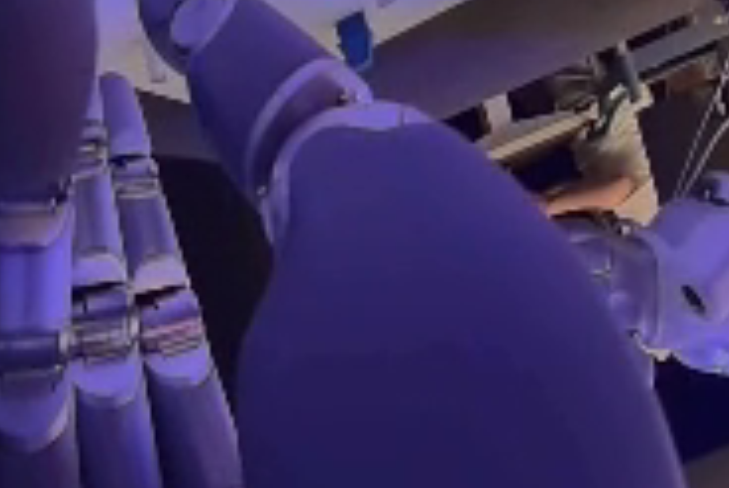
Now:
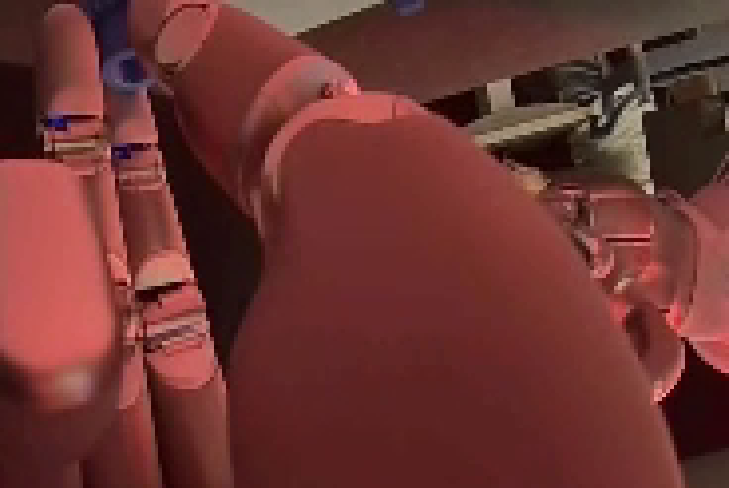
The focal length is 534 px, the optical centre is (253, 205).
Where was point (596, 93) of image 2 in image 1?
[592, 97]
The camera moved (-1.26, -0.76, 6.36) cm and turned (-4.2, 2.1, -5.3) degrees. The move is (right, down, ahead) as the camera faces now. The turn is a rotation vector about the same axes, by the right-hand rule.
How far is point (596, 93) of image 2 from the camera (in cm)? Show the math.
Match in image 1: (592, 97)
Lens distortion: too large to triangulate
Depth ≈ 137.4 cm
